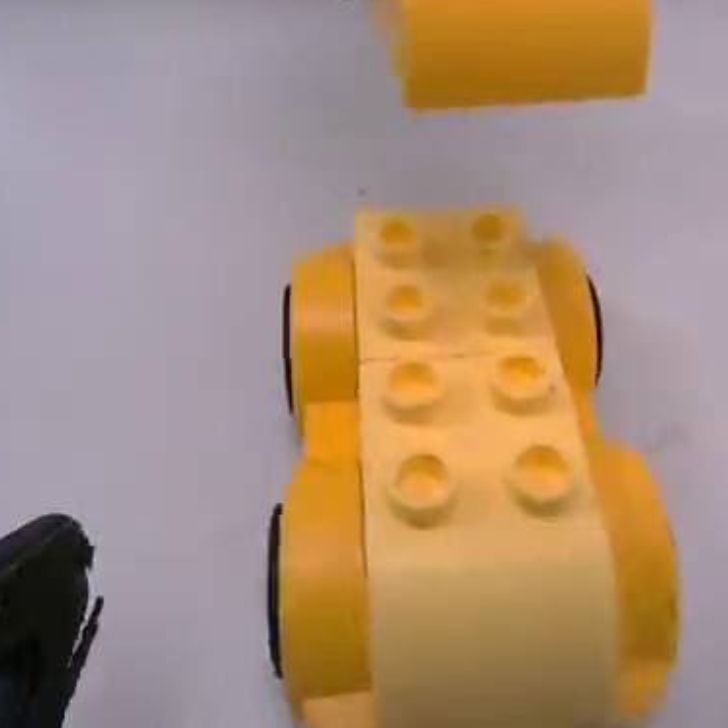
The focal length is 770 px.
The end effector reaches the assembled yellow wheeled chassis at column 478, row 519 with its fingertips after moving 0.003 meters to the right, 0.001 meters up and 0.006 meters forward.
